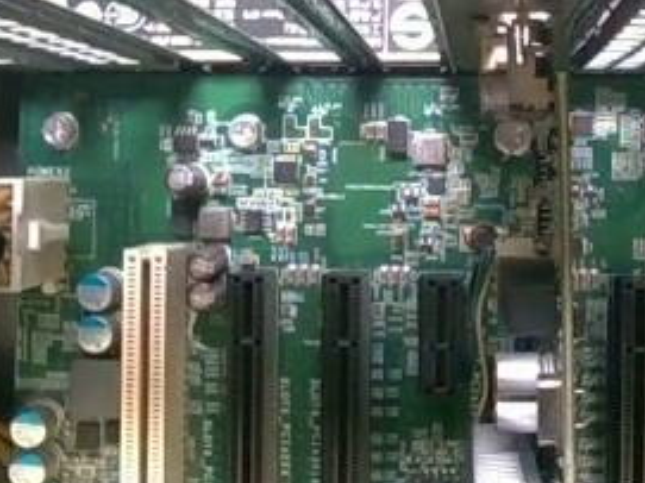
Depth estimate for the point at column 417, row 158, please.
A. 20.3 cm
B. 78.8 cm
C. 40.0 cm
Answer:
A
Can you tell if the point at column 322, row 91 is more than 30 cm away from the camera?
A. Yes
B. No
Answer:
B
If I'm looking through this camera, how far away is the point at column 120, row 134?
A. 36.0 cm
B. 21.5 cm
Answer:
B
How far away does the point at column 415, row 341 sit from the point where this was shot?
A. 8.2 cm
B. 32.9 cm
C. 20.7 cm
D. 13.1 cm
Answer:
C
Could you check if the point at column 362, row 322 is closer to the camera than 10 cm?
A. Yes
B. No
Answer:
B
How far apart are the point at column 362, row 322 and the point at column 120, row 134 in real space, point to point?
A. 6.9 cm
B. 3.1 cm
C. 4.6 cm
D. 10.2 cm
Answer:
A
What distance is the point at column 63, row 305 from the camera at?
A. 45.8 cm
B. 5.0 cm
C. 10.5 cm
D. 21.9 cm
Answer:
D
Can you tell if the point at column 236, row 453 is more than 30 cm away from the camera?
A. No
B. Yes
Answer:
A
